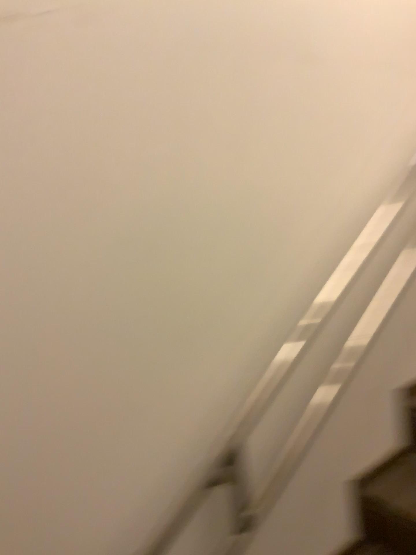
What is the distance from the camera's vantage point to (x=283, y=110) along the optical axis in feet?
3.67

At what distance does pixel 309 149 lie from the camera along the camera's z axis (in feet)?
3.85

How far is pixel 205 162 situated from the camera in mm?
990

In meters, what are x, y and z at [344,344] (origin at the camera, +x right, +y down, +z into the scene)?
(0.38, 0.20, 1.28)

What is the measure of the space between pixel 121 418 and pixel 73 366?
15 centimetres

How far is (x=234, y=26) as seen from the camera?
102 centimetres

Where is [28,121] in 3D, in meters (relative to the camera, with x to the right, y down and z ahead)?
(-0.30, -0.25, 0.78)

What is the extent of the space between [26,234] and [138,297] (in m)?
0.24

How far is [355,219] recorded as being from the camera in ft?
4.23

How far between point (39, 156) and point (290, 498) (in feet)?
3.29

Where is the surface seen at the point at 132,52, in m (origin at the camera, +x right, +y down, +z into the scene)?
(-0.14, -0.42, 0.88)

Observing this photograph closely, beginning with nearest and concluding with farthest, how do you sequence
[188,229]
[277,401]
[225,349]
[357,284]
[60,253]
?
[60,253]
[188,229]
[225,349]
[277,401]
[357,284]

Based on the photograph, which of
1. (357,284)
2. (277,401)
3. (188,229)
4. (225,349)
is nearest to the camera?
(188,229)

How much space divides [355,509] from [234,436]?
55cm

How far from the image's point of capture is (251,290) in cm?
108

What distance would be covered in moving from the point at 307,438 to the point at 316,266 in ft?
1.47

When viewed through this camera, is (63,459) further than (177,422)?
No

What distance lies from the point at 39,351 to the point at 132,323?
181 millimetres

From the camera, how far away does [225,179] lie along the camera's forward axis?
1023 millimetres

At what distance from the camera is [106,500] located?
0.89 meters

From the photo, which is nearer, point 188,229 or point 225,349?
point 188,229

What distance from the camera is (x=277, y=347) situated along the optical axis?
1.14 metres

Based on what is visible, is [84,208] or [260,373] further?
[260,373]
